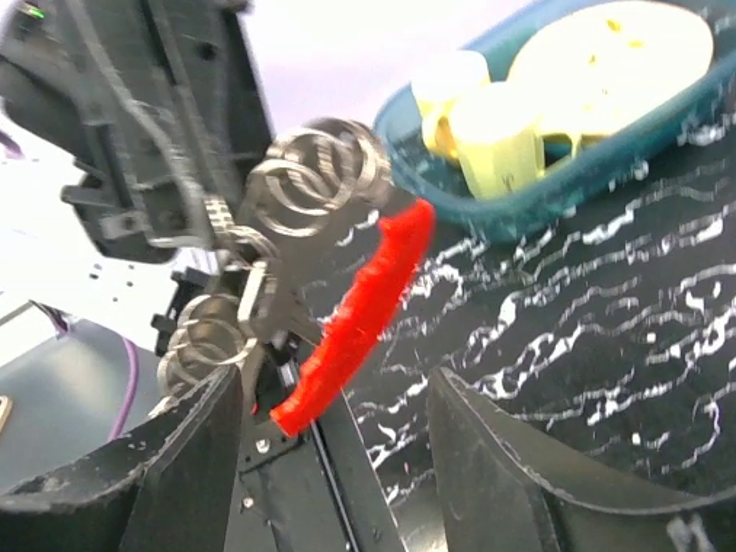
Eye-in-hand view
Taking the spot at x=261, y=214 as the reference, how far behind it is the spot at x=51, y=12 in depth? Use metres. 0.045
what is distance of the spot at x=501, y=396 to the camera
Use metres. 0.489
What's nearer the camera in this picture, the spot at x=326, y=21 or the spot at x=524, y=332? spot at x=524, y=332
Out of the spot at x=301, y=16 and the spot at x=520, y=147, which one is the farther away? spot at x=301, y=16
How long would a straight line from the spot at x=301, y=16 to the spot at x=51, y=12 be? Use metres. 0.513
What is the true 3D distance from the spot at x=520, y=147 to the spot at x=261, y=214? Use metres. 0.414
